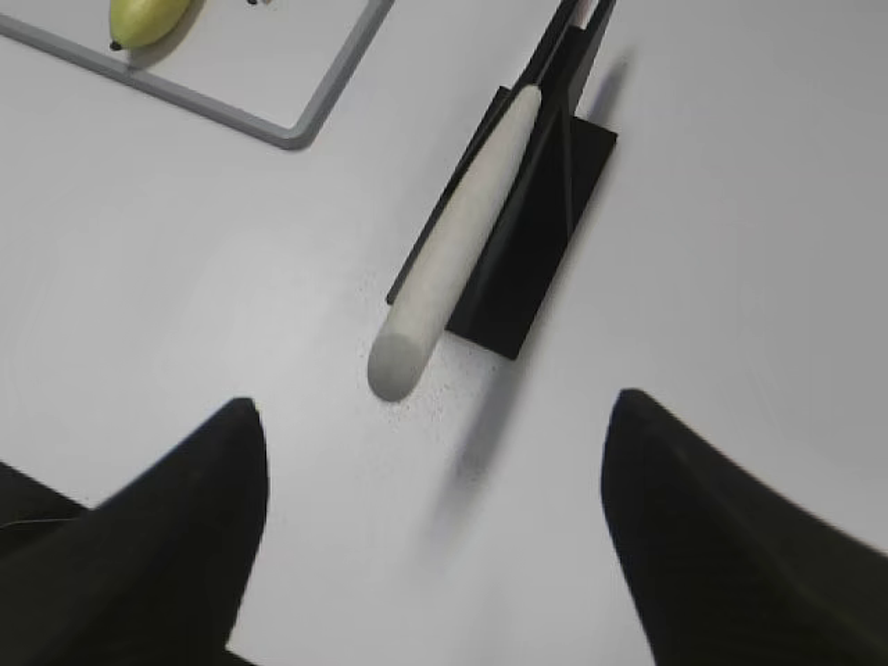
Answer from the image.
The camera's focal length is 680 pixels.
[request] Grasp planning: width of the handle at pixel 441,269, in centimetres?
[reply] 1.9 cm
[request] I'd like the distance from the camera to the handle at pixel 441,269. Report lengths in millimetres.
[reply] 225 mm
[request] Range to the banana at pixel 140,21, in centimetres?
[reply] 39.2 cm
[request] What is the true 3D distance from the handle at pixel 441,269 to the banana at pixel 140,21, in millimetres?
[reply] 284 mm
